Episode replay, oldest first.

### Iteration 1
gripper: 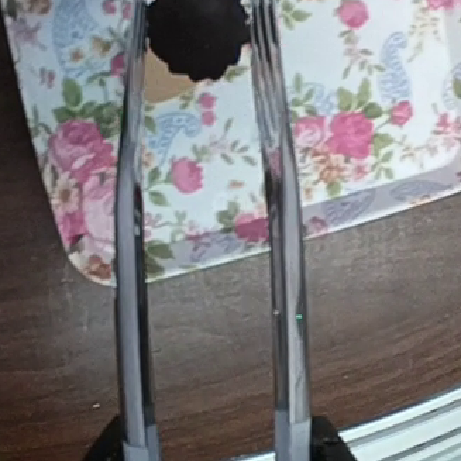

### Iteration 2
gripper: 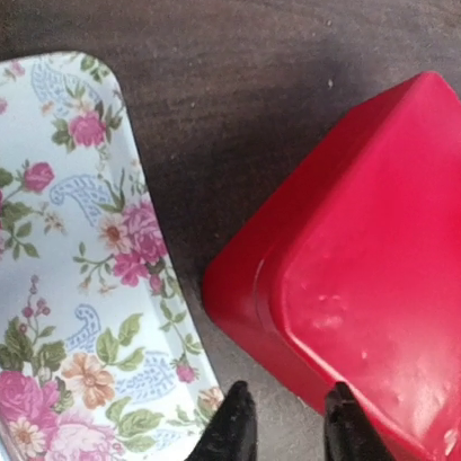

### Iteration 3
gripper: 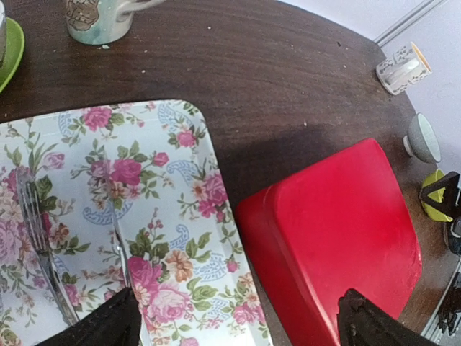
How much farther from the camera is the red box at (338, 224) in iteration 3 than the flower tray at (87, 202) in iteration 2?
3.0 centimeters
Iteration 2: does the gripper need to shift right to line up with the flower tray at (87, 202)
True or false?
false
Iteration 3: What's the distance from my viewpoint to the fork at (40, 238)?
approx. 13.5 centimeters
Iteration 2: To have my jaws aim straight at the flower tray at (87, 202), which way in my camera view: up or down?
up
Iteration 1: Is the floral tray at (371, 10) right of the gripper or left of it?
right
